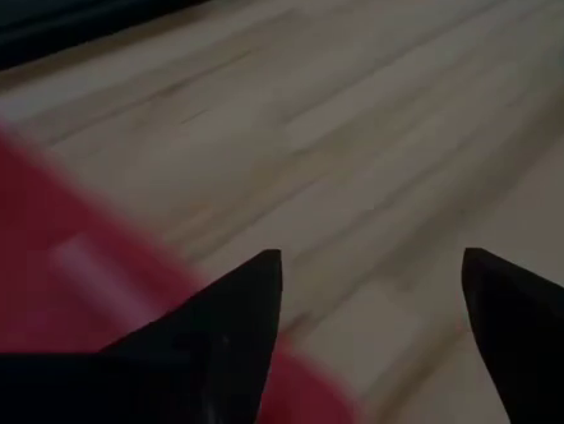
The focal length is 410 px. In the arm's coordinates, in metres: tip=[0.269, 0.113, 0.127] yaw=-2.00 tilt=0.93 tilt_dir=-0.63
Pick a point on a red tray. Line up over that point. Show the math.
Red tray: at (1, 245)
Going straight down, the gripper lands at: (292, 363)
Error right in the picture: about -0.158 m
Error up in the picture: about 0.051 m
Picture right, in the arm's axes = (cos(yaw), sin(yaw)) = (cos(-2.00), sin(-2.00)) = (-0.416, -0.909)
Picture up, in the arm's axes = (-sin(yaw), cos(yaw)) = (0.909, -0.416)
Move = error right * picture right + error up * picture up = -0.158 * (-0.416, -0.909) + 0.051 * (0.909, -0.416) = (0.112, 0.122) m
Target = tip + move = (0.269, 0.113) + (0.112, 0.122) = (0.381, 0.235) m
Distance to move = sqrt(0.112^2 + 0.122^2) = 0.166 m
Lined up already (within 0.02 m)? 0.166 >= 0.02, so no
